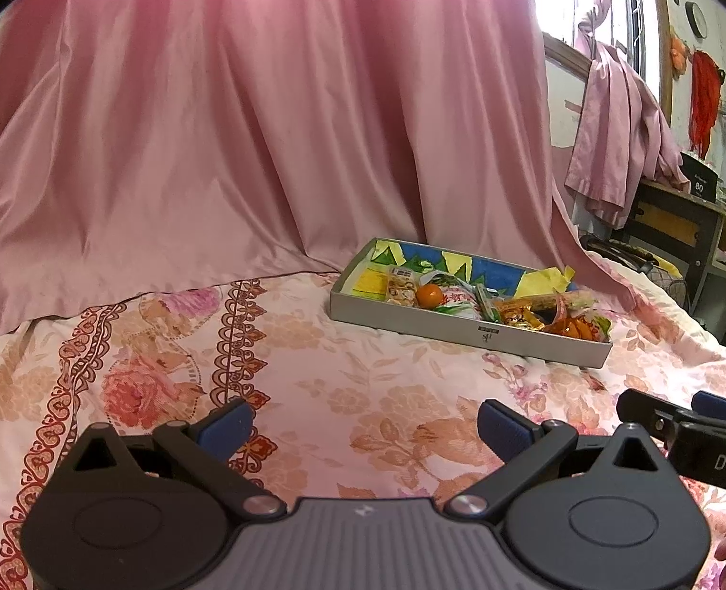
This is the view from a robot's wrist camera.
(1) Camera distance of the floral bedspread at [344, 377] in millimetres? Roughly is fine. Format: JSON
Solution: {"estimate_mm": 319}
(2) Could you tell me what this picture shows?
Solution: A black gripper faces a shallow box of colourful packets resting on a floral-patterned cloth, with pink curtains hanging behind it.
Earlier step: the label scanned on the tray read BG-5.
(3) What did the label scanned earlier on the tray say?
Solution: BG-5
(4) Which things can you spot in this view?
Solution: There is a shallow tray of packets and a round orange item, a floral cloth, pink curtains, a dark side table and black gripper parts.
(5) How far back from the lens is the round orange at [430, 296] in millimetres? Roughly is fine. Format: JSON
Solution: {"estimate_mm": 424}
(6) What's the camera depth reading for the shallow grey cardboard tray at [458, 327] in millimetres? Roughly is fine. Format: JSON
Solution: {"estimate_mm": 378}
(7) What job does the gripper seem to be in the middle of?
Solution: It seems to be getting ready to pick up or sort the items in the tray, though nothing is being held yet.
